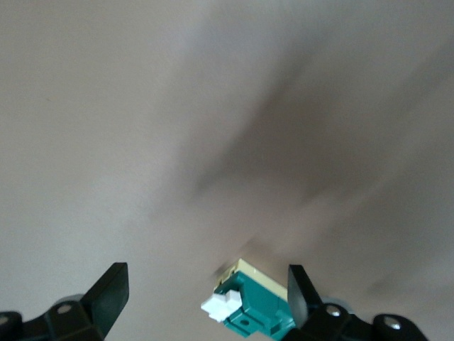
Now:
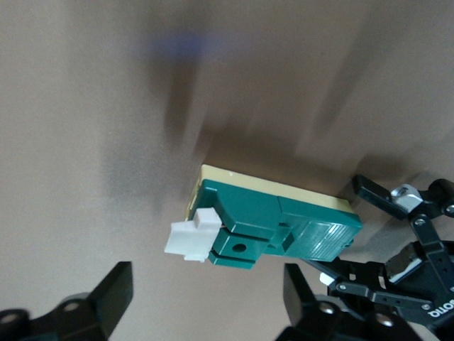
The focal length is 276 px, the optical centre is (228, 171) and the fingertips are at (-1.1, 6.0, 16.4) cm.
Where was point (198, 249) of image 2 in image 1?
[220, 313]
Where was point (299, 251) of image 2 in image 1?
[278, 337]
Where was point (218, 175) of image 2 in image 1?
[247, 270]
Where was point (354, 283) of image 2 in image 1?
out of view
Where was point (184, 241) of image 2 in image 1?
[215, 306]
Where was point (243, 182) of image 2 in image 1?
[261, 280]
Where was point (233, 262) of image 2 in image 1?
[237, 329]
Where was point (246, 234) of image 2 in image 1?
[252, 316]
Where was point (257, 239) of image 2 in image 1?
[257, 321]
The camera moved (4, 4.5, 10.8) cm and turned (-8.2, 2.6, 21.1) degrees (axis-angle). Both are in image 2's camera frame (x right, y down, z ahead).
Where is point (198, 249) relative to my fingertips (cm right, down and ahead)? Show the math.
Same point in image 1: (220, 313)
Lens distortion: small
With the camera's turn undone = (220, 313) rotated by (8.2, -2.6, -21.1) degrees = (250, 263)
Shift in x = 250 - 198 = 52 px
Pixels from centre = 250 - 228 = 22 px
Depth = (focal length * move right - pixels from centre * move ahead) / shift = (276 * 4 - 22 * 10.8) / 52 = (1104 - 237.6) / 52 = 866.4 / 52 = 16.7 cm
Right of the camera = (x - centre x) * depth / focal length = (198 - 228) * 16.7 / 276 = -1.8 cm
Down from the camera = (y - centre y) * depth / focal length = (249 - 171) * 16.7 / 276 = 4.7 cm
Offset = (right, down, depth) - fingertips = (-1.8, 4.7, 16.7) - (-1.1, 6.0, 16.4) = (-0.7, -1.3, 0.3) cm
If I closed now, would that point be between the fingertips? maybe
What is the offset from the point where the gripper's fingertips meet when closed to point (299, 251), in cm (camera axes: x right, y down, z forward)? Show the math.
Same point in image 1: (278, 337)
Lens distortion: small, but there's too little parallax to triangulate reliably
Depth: about 19.6 cm
Right of the camera = (x - centre x) * depth / focal length = (299 - 228) * 19.6 / 276 = 5.0 cm
Down from the camera = (y - centre y) * depth / focal length = (251 - 171) * 19.6 / 276 = 5.7 cm
Offset = (right, down, depth) - fingertips = (5.0, 5.7, 19.6) - (-1.1, 6.0, 16.4) = (6.1, -0.3, 3.2) cm
If I closed now, would that point be between the fingertips? no
